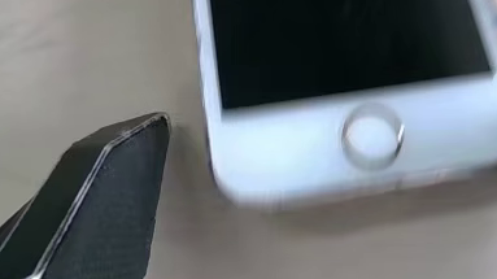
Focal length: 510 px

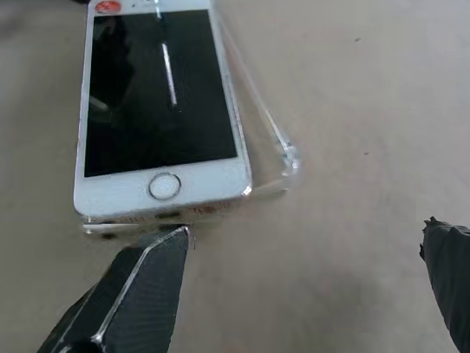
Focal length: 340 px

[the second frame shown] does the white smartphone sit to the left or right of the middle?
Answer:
left
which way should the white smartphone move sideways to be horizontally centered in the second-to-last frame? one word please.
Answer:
left
